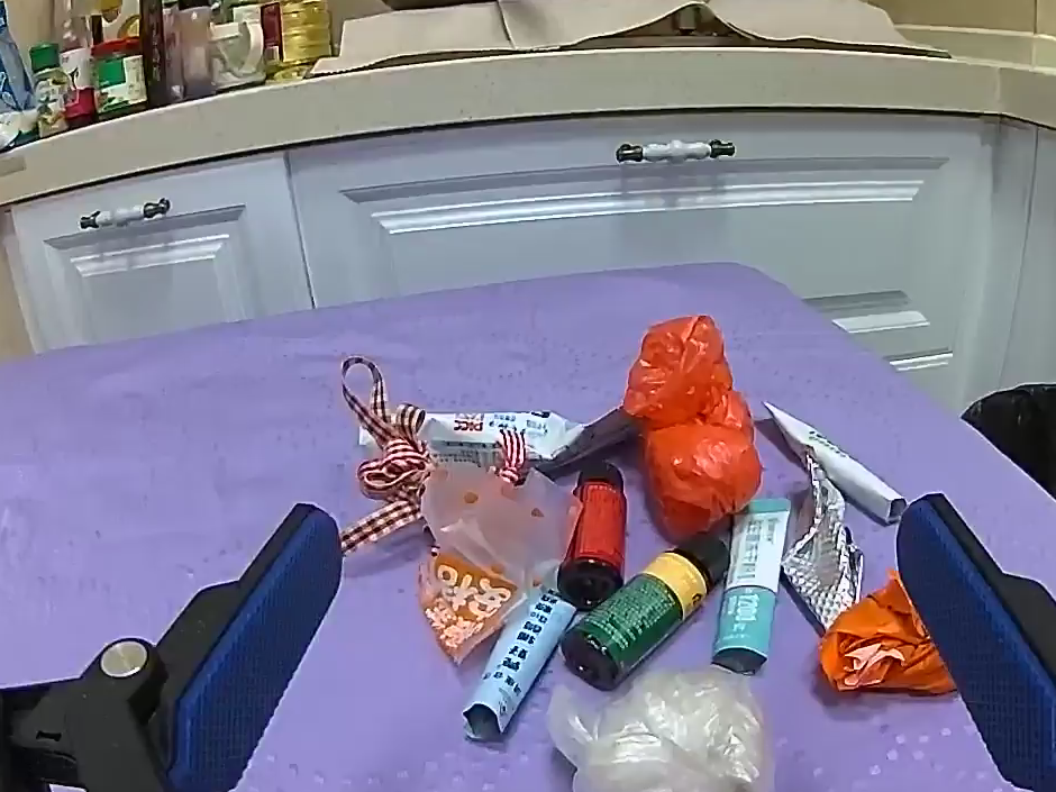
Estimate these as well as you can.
Determine whether the orange plastic bag at (703, 469) must move left or right to become horizontally centred in the image.
Left
Is the orange plastic bag at (703, 469) narrow enough to fit between the fingers when they open to 7 centimeters?
Yes
